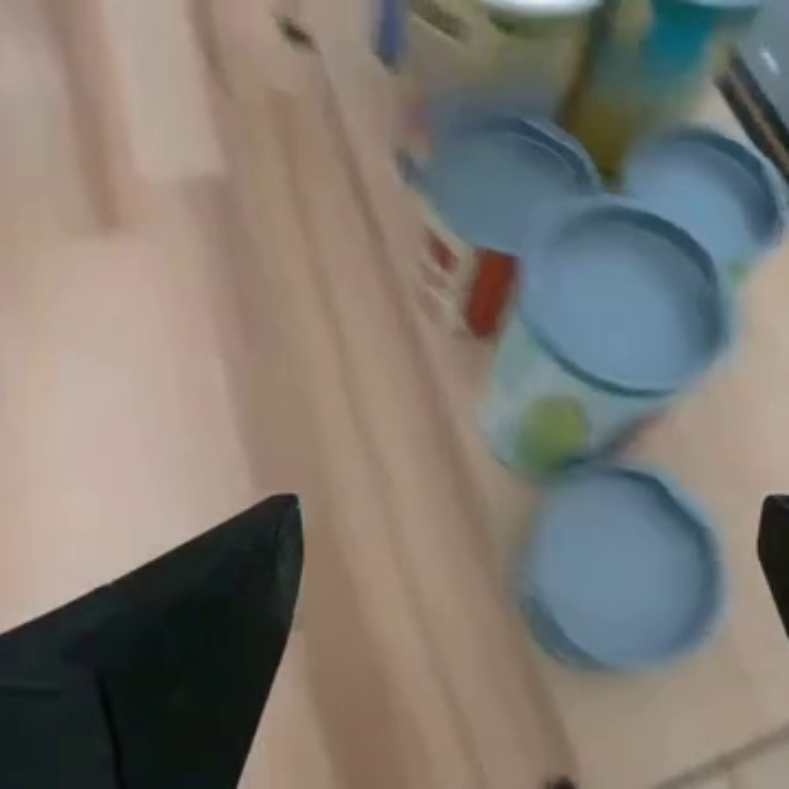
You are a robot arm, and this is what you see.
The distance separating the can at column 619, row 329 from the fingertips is 4.1 in.
